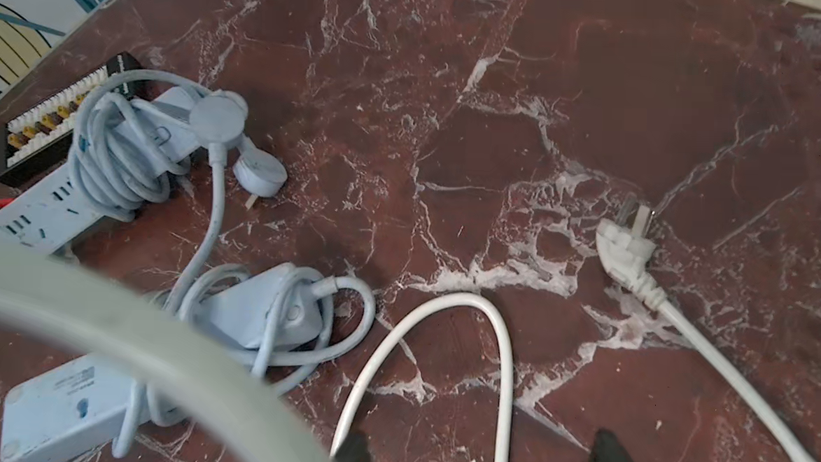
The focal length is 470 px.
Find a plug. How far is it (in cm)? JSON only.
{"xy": [623, 246], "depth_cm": 27.5}
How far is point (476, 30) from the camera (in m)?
0.413
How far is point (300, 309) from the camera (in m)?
0.284
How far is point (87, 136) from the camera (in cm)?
33.7
